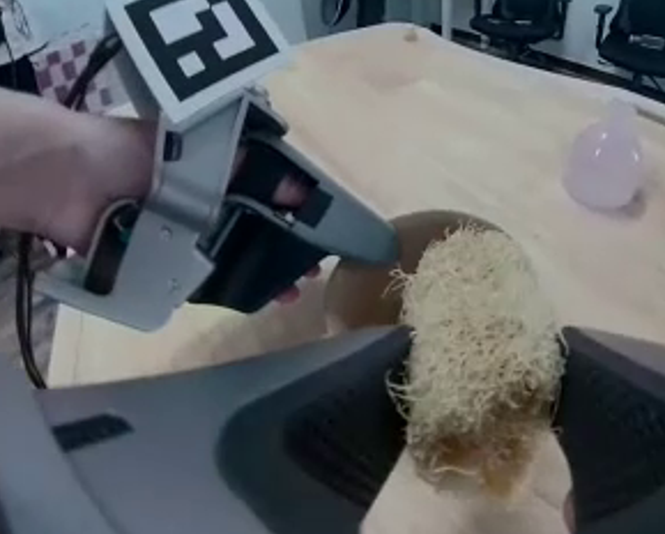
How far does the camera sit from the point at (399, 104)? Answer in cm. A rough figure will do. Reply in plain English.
Its depth is about 44 cm.
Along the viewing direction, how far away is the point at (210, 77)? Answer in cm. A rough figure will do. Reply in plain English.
Close to 13 cm.
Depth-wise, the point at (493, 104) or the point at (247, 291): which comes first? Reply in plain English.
It's the point at (247, 291).
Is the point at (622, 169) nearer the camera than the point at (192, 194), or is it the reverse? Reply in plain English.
The point at (192, 194) is closer.
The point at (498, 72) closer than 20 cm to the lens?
no
